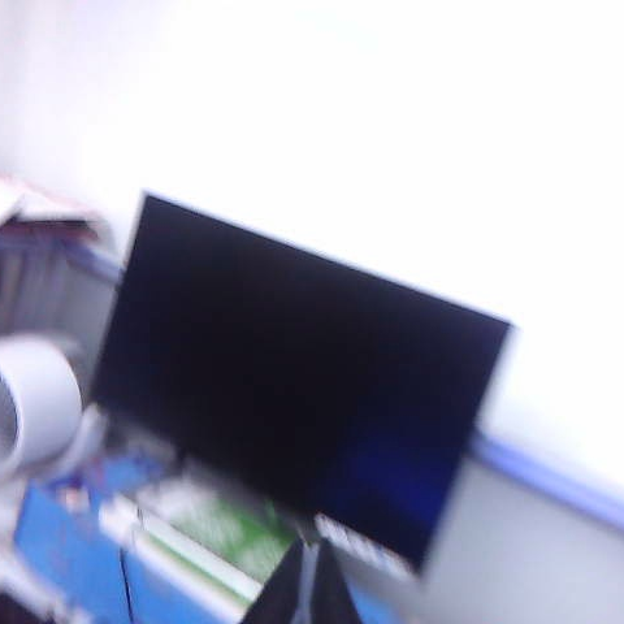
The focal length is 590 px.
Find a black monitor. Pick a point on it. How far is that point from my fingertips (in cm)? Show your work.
Where the fingertips would meet: at (309, 540), depth ≈ 9.6 cm
Black monitor: at (294, 391), depth ≈ 69.7 cm
Forward = object depth − fingertip depth = 69.7 − 9.6 = 60.1 cm
Right of the fingertips ≈ -7.4 cm
Down from the fingertips ≈ 5.9 cm
Distance = √(forward² + right² + down²) = √(60.1² + (-7.4)² + 5.9²) = 60.8 cm
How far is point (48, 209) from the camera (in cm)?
89.5
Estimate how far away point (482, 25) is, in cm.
70.8
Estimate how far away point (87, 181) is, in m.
0.960
